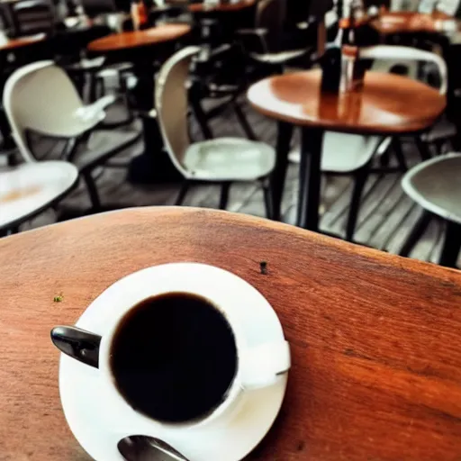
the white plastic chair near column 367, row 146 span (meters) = 0.76
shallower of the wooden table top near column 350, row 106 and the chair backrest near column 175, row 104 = wooden table top
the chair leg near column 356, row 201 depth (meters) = 3.07
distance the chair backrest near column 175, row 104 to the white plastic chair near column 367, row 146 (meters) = 0.76
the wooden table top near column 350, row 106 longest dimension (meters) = 0.62
